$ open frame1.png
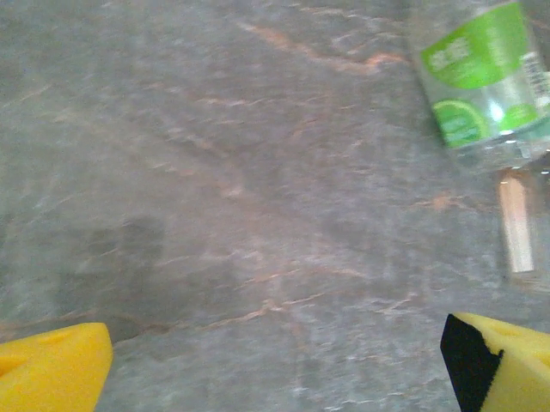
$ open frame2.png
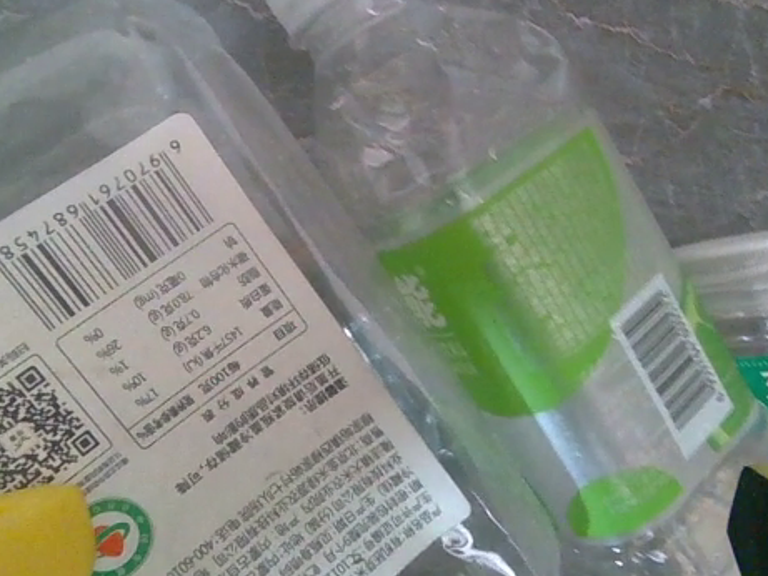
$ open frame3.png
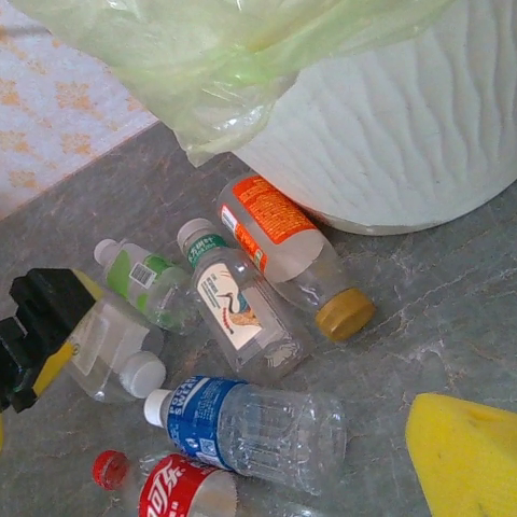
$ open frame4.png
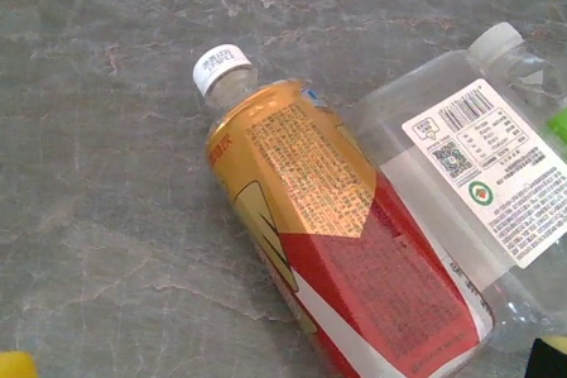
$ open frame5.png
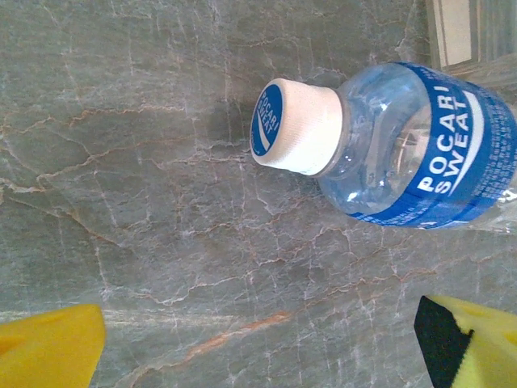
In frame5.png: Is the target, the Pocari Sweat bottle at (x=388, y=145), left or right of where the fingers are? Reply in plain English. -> Right, judging by the image.
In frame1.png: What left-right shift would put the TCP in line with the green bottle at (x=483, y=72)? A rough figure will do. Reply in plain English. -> 13cm right to line up with the green bottle at (x=483, y=72).
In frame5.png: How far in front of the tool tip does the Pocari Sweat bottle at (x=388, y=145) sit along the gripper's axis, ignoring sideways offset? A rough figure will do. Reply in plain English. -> About 3cm along the axis.
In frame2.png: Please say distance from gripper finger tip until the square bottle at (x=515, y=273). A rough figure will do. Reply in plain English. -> roughly 5cm
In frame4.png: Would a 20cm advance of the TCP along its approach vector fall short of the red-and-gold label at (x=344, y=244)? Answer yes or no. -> No.
